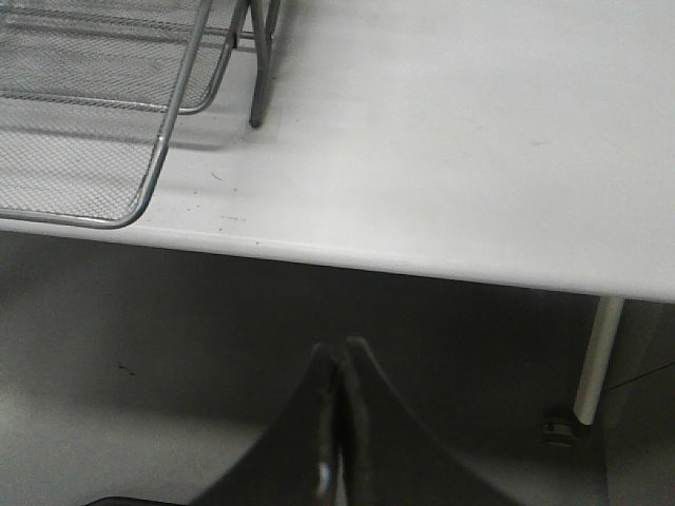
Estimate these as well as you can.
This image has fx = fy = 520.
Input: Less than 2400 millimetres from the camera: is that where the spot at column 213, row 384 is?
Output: Yes.
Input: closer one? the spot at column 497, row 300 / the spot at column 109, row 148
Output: The spot at column 109, row 148.
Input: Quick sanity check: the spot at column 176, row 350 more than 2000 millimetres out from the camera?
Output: No.
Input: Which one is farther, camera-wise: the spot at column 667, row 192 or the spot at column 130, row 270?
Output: The spot at column 130, row 270.
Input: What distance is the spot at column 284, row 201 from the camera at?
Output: Approximately 423 millimetres.
